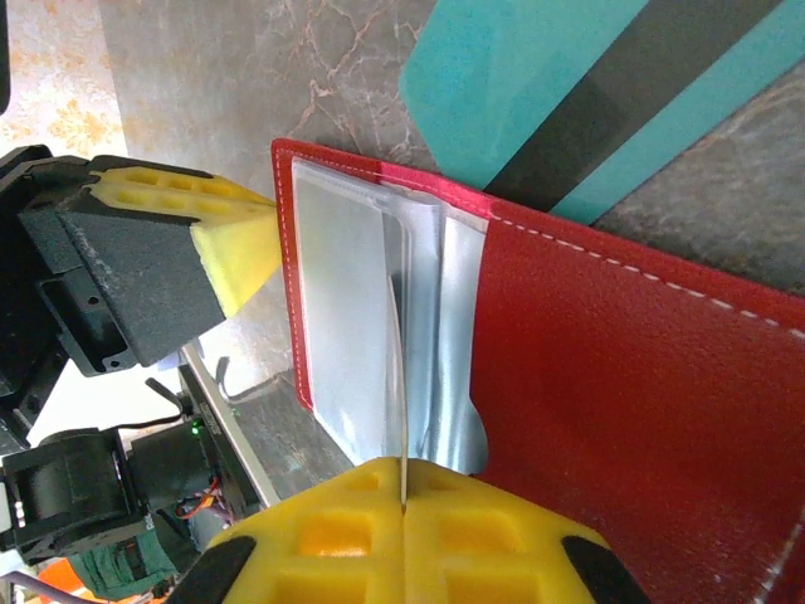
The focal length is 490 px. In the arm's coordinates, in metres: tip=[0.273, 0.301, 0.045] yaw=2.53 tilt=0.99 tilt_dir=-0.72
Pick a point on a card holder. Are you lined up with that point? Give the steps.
Card holder: at (630, 402)
Spot straight below the gripper: (495, 442)
Error right in the picture: about 0.027 m
Error up in the picture: about 0.025 m
Picture right, in the arm's axes = (cos(yaw), sin(yaw)) = (cos(2.53), sin(2.53)) = (-0.819, 0.574)
Picture up, in the arm's axes = (-sin(yaw), cos(yaw)) = (-0.574, -0.819)
Move = error right * picture right + error up * picture up = 0.027 * (-0.819, 0.574) + 0.025 * (-0.574, -0.819) = (-0.036, -0.005) m
Goal = tip + move = (0.273, 0.301) + (-0.036, -0.005) = (0.237, 0.296) m
Distance to move = sqrt((-0.036)^2 + (-0.005)^2) = 0.036 m
Lined up (within 0.02 m)? 0.036 >= 0.02, so no
